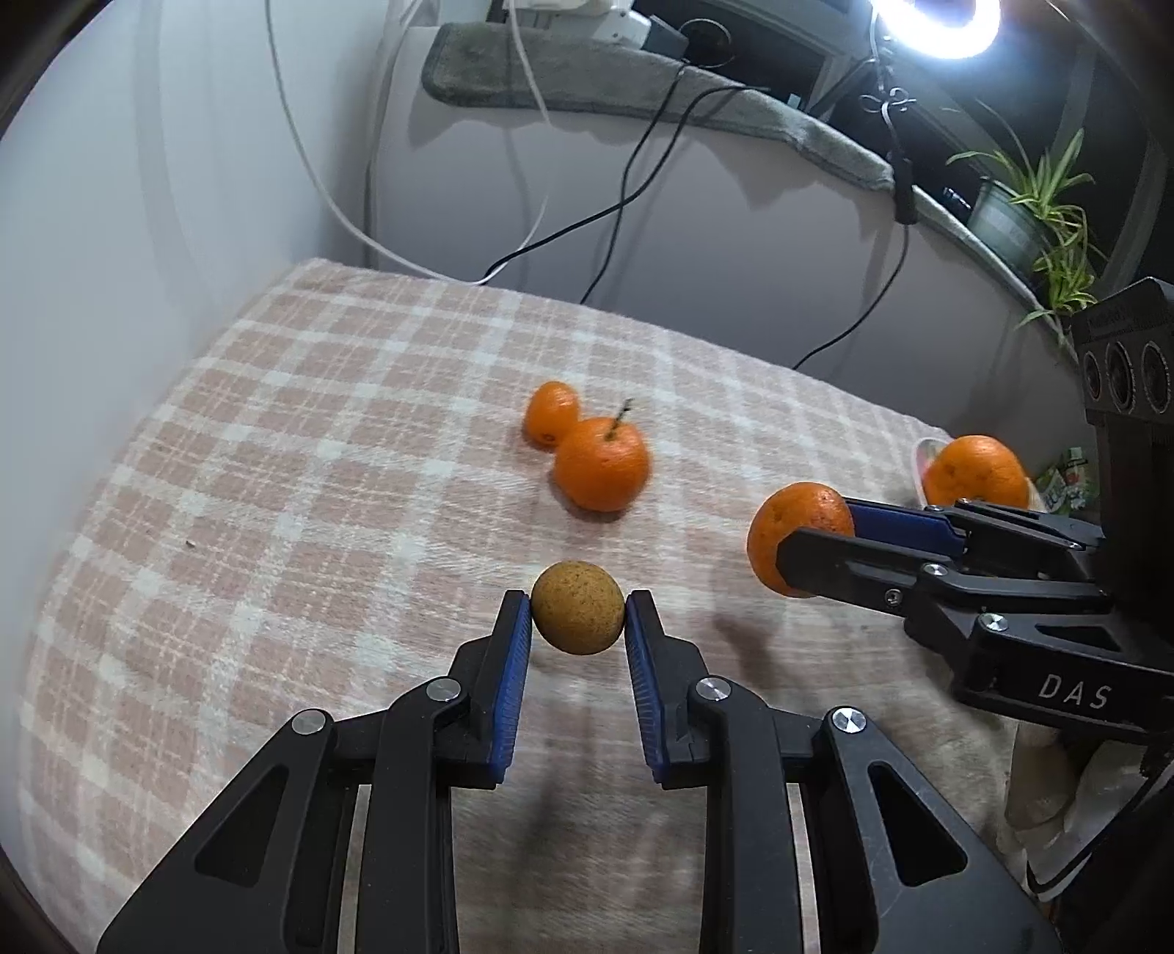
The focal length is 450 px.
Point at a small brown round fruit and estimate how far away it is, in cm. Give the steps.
Pixel: (577, 604)
Edge pixels: (577, 561), (577, 654)
Span in pixels = 654 - 561 = 93 px
Real span ≈ 2.5 cm
Distance = focal length × real span / span in pixels = 450 × 2.5 / 93 = 12.1 cm
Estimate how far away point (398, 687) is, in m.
0.116
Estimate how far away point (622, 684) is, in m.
0.136
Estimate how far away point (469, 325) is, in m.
0.238
